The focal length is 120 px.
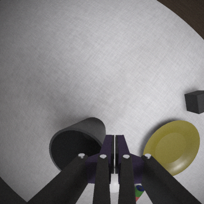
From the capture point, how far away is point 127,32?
0.722 ft

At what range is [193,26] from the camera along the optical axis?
0.907 metres

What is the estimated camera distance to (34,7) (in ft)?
0.787

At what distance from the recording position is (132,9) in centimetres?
21.3

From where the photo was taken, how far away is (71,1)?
0.227 m

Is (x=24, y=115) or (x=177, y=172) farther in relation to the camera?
(x=24, y=115)

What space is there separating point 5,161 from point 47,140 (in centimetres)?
25.3

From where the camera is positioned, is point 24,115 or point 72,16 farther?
point 24,115

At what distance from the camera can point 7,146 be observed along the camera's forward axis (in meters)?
0.285

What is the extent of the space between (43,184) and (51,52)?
374 mm

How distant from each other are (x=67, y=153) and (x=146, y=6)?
34.7 cm

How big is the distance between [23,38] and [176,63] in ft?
1.287

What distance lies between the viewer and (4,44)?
0.259m

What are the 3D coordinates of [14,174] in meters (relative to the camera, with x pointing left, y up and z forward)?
(0.325, -0.257, 0.296)

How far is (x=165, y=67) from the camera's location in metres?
0.217

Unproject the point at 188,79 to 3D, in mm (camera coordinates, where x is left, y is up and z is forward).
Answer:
(-191, 51, 212)
